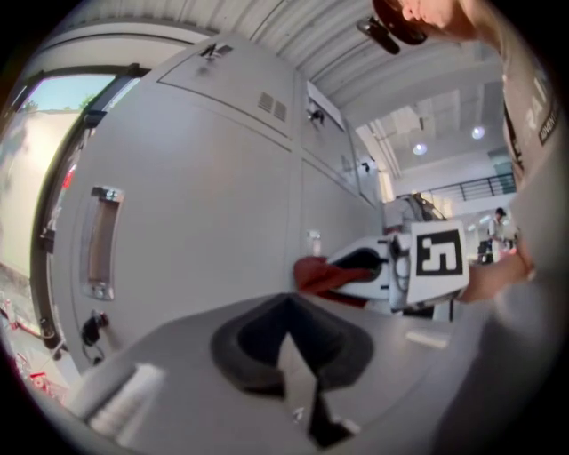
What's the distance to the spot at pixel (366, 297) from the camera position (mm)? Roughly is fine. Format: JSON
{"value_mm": 155}

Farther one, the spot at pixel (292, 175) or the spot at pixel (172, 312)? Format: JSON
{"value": "spot at pixel (292, 175)"}

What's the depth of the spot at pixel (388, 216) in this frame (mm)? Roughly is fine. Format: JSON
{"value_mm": 1032}

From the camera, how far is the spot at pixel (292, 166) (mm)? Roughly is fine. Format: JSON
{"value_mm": 231}

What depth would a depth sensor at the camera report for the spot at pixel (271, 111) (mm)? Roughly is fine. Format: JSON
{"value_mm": 217}

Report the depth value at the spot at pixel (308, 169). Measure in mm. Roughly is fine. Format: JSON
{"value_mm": 260}

